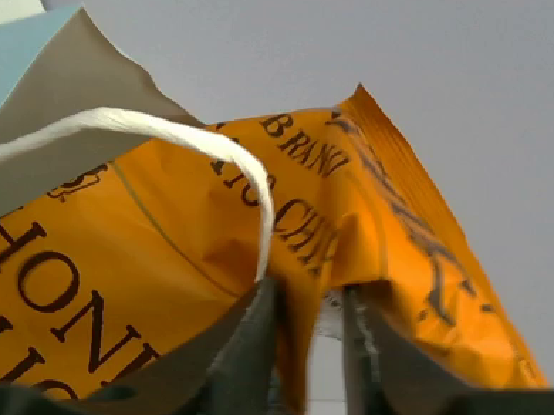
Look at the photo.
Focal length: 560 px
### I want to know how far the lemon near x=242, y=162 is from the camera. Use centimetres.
Lemon not visible.

